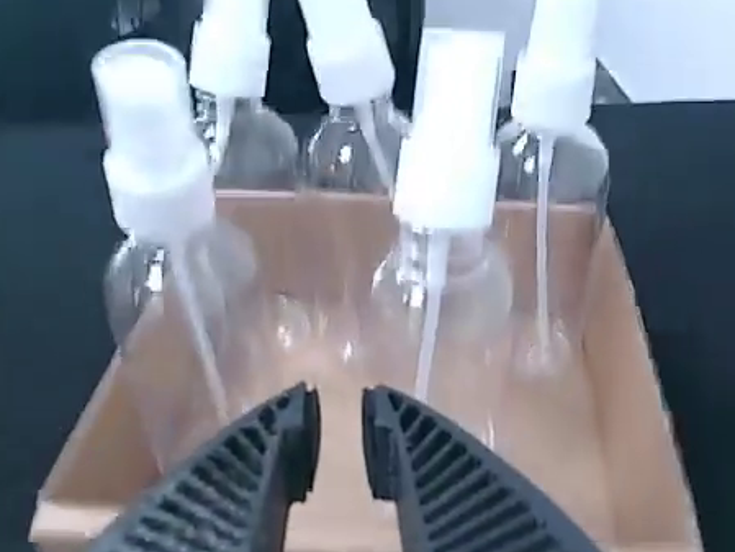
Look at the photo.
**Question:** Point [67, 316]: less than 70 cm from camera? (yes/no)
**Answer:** yes

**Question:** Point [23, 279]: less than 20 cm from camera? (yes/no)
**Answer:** no

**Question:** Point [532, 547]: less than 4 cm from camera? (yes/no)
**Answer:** no

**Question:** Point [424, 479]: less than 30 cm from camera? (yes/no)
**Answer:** yes

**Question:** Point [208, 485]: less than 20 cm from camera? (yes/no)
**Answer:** yes

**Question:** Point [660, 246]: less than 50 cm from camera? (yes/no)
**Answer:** yes

